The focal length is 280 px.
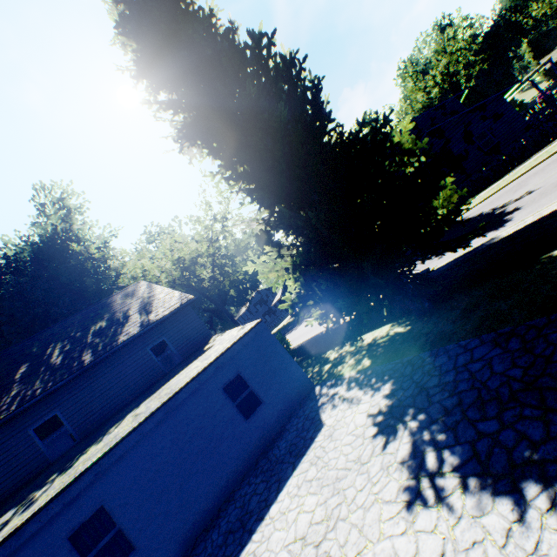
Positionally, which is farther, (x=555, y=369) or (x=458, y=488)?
(x=555, y=369)

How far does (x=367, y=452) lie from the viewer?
5.61 m

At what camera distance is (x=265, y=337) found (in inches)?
454

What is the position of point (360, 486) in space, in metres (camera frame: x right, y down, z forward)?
(1.47, 3.73, 4.99)

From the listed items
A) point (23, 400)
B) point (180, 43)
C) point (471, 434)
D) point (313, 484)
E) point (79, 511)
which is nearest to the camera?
point (471, 434)

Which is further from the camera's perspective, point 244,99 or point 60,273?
point 60,273

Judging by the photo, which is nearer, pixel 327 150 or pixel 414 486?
pixel 414 486

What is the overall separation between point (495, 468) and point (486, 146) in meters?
38.2

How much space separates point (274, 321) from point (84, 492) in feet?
203

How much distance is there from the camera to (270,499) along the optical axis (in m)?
6.73

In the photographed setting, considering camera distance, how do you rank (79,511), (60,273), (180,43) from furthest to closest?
(60,273) > (180,43) > (79,511)

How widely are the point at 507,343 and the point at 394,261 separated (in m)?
2.99

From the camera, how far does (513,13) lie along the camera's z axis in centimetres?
7594

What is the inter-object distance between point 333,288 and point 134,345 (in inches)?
411

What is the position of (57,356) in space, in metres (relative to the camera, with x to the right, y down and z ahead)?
(-10.71, 3.78, 13.52)

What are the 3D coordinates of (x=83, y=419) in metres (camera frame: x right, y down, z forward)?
(-8.14, 5.92, 11.65)

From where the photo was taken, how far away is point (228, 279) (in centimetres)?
2534

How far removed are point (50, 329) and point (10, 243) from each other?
711 inches

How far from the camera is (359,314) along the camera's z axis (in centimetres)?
990

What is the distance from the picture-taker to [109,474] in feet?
24.8

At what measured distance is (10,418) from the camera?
34.3 ft

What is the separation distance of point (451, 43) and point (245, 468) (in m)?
73.9

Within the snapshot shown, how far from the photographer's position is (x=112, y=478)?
7555mm
